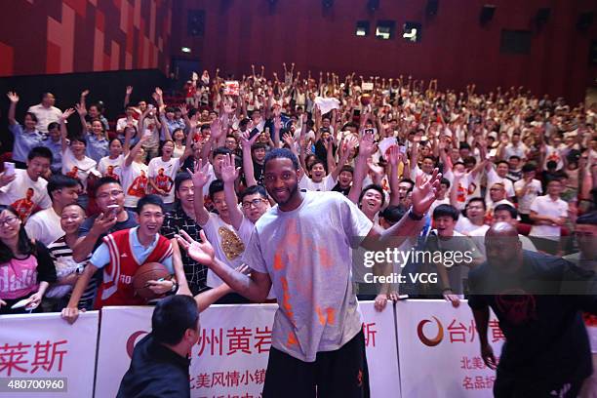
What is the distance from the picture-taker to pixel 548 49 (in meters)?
18.5

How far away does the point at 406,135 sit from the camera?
9719 mm

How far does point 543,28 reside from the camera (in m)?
18.5

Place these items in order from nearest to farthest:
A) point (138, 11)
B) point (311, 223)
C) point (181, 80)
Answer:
point (311, 223)
point (138, 11)
point (181, 80)

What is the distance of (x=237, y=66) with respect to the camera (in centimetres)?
1847

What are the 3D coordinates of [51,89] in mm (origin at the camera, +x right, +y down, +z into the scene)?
(-4163, -1847, 8133)

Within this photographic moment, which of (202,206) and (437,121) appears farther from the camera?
(437,121)

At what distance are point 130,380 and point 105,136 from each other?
5721mm

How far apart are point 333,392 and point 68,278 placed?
6.27 feet

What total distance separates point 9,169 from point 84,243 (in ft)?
6.16

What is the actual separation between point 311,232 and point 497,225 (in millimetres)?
1093

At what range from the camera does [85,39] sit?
9.74 m

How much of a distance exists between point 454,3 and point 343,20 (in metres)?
4.32

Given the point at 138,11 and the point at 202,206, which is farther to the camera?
the point at 138,11

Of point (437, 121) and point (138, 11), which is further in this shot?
point (138, 11)

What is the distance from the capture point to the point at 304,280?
2.16 metres

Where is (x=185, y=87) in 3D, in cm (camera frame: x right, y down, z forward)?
(-342, -339, 1466)

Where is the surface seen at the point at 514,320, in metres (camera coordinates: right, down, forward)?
(1.11, 0.63, 2.49)

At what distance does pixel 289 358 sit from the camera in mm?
2191

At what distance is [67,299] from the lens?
10.2 ft

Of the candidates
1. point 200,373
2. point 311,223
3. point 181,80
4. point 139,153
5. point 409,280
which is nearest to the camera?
point 311,223

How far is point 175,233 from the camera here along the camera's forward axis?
3.58 m

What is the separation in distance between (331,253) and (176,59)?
1790 cm
